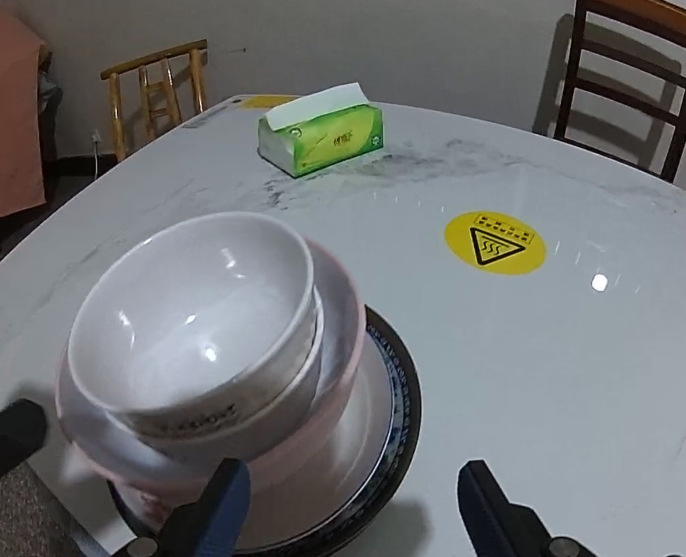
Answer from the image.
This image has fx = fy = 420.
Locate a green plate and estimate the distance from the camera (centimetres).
I can't find the green plate in this picture.
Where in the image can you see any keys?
I can't spot any keys.
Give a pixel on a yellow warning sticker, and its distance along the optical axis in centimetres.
x=494, y=243, 37.2 cm
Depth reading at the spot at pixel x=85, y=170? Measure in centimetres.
around 209.5 cm
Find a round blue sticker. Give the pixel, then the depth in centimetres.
I don't see any round blue sticker in this image.
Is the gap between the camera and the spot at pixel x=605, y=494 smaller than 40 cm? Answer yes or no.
yes
